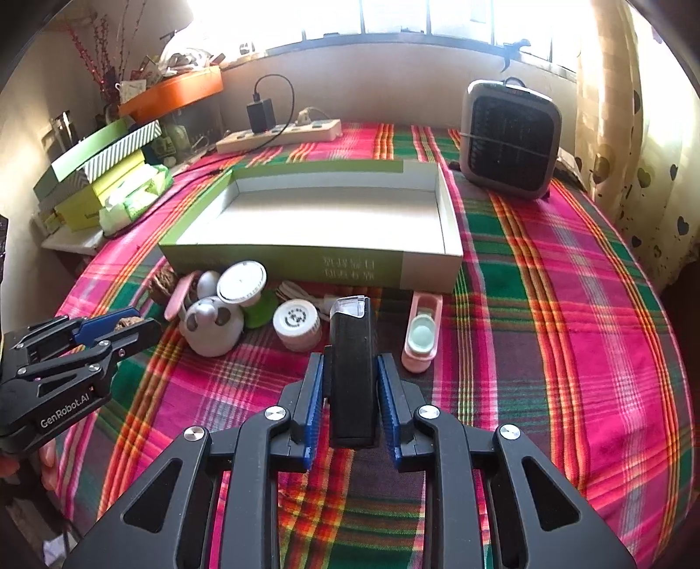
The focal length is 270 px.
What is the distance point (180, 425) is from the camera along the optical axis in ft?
0.422

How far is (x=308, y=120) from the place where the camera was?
0.439 m

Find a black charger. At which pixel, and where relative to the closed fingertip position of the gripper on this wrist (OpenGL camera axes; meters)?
(260, 116), offset (-0.169, 0.379, -0.290)

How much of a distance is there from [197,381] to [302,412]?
0.112 meters

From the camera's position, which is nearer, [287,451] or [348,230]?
[287,451]

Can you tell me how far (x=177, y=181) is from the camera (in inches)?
15.62

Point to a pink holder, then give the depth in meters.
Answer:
[421,335], 0.136 meters

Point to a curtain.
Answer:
(635, 131)

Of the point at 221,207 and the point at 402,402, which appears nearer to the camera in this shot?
the point at 402,402

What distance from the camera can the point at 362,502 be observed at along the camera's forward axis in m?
0.101

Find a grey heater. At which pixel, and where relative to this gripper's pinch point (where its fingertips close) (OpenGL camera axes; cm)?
[510, 138], offset (17.4, 20.4, -8.6)

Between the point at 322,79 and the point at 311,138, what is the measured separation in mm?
215

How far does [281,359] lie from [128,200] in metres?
0.372

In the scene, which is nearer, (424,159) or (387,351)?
(387,351)

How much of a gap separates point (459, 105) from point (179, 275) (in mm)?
594

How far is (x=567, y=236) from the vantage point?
0.216 meters

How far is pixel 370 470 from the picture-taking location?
0.112 meters

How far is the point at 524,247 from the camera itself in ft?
0.671

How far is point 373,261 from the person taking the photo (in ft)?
0.548

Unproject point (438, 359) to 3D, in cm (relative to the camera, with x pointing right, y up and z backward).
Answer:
(5.3, -3.9, -14.9)

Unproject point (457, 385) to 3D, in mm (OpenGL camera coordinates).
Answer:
(62, -52, -137)
